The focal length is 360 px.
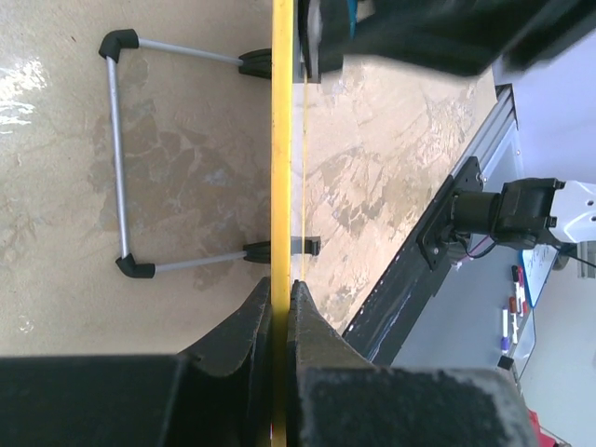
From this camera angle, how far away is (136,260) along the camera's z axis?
0.817 feet

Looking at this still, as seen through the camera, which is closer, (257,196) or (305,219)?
(257,196)

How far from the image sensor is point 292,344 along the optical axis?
0.08 metres

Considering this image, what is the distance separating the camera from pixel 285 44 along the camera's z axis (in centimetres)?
10.0

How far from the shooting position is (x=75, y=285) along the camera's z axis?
22.5 cm

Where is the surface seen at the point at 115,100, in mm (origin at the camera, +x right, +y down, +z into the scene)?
(-119, -80, 226)

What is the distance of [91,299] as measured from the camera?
0.23 m

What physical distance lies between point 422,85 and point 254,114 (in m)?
0.28

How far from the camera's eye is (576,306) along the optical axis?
1.27 metres

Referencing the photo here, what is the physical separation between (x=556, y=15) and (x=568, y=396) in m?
1.51

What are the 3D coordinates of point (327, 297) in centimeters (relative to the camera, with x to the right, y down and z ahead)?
(2.5, 7.7, 39.4)

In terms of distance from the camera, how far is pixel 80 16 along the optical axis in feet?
0.69

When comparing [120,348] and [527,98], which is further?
[527,98]

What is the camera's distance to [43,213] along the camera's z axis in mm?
209

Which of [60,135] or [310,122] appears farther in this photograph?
[310,122]

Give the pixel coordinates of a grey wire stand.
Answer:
(119,158)

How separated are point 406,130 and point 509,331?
0.61 meters

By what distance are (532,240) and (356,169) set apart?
24.3cm
